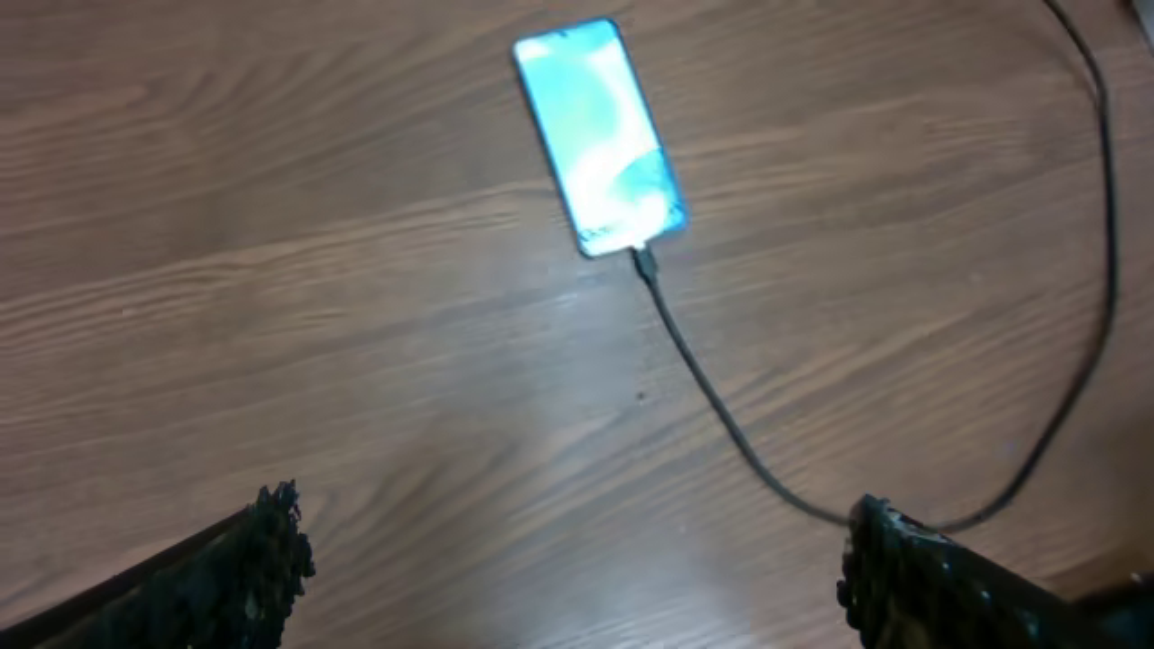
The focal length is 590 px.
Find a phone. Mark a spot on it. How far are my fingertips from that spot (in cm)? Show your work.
Where the fingertips would meet: pixel (572, 533), depth ≈ 9.5 cm
Phone: pixel (583, 89), depth ≈ 39.4 cm
Ahead = object depth - fingertip depth = 39.4 - 9.5 = 29.9 cm
Right of the fingertips ≈ 0.4 cm
Down from the fingertips ≈ -19.3 cm
Total distance = sqrt(ahead^2 + right^2 + down^2) = sqrt(29.9^2 + 0.4^2 + (-19.3)^2) = 35.6 cm
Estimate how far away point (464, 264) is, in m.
0.378
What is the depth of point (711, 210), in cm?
40.0
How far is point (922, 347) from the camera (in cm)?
40.2
